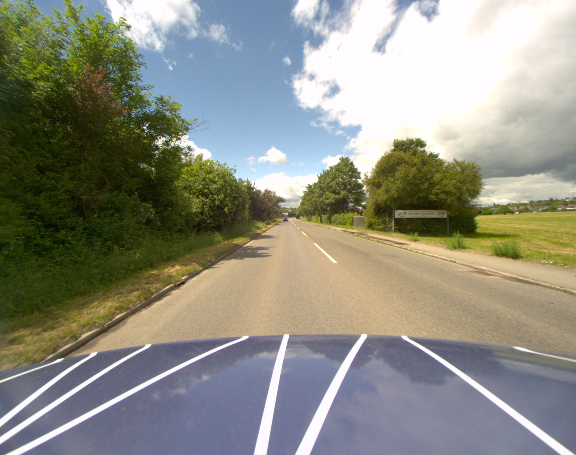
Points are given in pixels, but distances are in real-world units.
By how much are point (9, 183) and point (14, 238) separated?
7.11ft

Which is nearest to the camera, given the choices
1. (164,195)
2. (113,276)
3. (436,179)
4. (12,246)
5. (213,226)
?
(12,246)

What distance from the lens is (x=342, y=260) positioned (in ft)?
29.5

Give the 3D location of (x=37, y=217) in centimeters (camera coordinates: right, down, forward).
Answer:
(-675, -28, 618)

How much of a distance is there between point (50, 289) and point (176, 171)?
919 centimetres

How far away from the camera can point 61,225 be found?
7.04 m

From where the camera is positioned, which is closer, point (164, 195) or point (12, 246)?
point (12, 246)

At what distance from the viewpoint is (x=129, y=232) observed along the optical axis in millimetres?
9328

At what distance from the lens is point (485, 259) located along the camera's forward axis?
29.8 ft

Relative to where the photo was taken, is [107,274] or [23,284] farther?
[107,274]

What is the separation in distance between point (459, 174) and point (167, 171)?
2365 cm

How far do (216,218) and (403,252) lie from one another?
12853mm

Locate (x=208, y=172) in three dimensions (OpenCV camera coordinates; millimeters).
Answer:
(-6403, -4469, 18441)

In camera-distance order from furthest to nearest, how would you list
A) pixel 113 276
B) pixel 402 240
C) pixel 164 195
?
1. pixel 402 240
2. pixel 164 195
3. pixel 113 276

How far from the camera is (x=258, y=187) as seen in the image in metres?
57.5

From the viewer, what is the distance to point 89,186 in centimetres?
740

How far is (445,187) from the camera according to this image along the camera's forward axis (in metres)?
20.0

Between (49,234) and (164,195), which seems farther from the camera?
(164,195)

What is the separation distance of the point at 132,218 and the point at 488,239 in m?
25.5

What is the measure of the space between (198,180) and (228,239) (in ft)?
20.3

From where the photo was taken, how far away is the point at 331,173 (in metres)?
47.9

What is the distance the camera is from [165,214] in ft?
39.1

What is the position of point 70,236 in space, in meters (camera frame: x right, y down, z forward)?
(-6.74, 0.28, 7.11)
